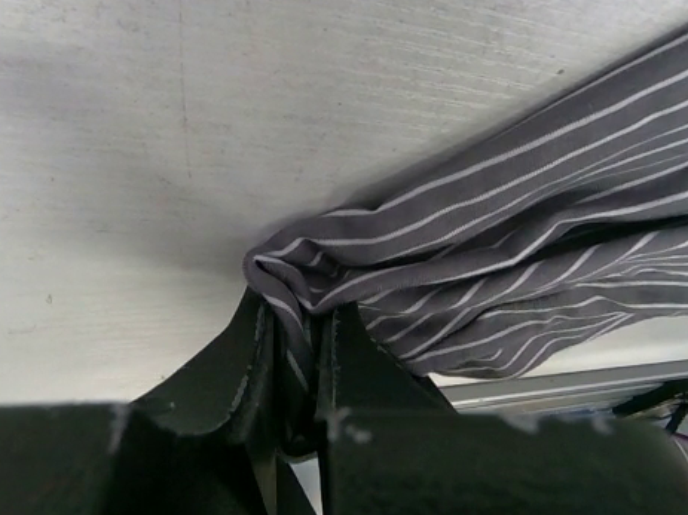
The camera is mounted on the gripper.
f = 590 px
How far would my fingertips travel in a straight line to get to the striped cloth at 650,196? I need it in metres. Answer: 0.083 metres.
